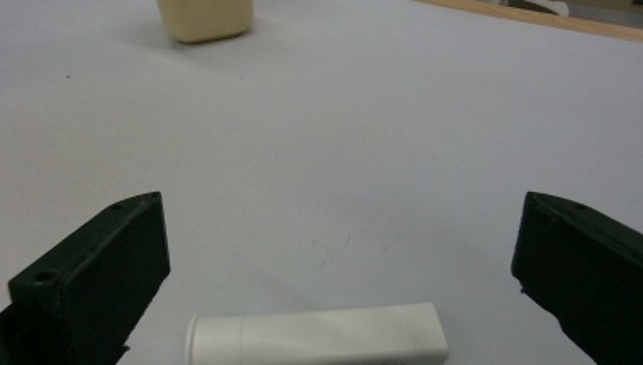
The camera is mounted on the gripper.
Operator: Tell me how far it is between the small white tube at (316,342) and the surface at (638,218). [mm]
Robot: around 175 millimetres
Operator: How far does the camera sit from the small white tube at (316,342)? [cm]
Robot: around 12.8 centimetres
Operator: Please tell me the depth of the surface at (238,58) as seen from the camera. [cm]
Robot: around 31.1 centimetres
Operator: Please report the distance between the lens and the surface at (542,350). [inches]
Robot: around 5.7 inches
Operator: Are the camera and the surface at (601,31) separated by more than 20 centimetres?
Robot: yep
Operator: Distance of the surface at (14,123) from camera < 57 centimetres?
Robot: yep
